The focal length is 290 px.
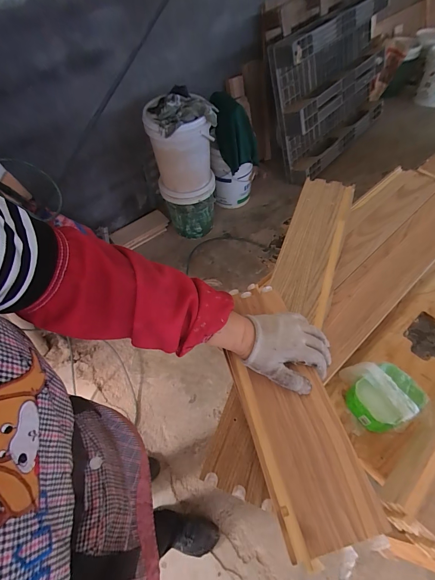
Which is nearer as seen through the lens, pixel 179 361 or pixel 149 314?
pixel 149 314

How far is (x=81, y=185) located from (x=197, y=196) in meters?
0.638

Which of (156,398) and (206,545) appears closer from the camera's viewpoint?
(206,545)

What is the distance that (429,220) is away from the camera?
25.99 inches

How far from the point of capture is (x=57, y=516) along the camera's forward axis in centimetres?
23.9

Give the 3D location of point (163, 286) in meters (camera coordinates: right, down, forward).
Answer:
(-0.064, -0.004, 0.339)

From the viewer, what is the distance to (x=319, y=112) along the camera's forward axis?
1.823 metres

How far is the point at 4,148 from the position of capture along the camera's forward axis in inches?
58.59

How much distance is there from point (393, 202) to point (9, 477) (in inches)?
32.40

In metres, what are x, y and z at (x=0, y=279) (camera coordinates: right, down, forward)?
(-0.181, -0.009, 0.243)

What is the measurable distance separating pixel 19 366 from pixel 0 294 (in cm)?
6.3

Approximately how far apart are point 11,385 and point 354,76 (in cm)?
250.7

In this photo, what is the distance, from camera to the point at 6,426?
21.2cm

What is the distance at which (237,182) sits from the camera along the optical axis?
1864 millimetres

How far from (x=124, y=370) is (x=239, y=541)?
84.3 cm

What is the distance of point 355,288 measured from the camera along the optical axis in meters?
0.569

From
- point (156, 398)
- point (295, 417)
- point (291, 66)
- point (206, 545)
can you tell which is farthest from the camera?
point (291, 66)

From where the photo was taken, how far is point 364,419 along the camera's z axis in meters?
0.487

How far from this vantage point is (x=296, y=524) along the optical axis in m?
0.325

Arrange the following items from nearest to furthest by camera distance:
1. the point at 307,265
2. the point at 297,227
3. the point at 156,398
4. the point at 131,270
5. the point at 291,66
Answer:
the point at 131,270 < the point at 307,265 < the point at 297,227 < the point at 156,398 < the point at 291,66

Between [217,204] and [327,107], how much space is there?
3.051 ft

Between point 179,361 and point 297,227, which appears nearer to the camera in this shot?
point 297,227

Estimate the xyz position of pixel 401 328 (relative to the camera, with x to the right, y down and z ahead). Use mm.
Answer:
(387, 81, 613)
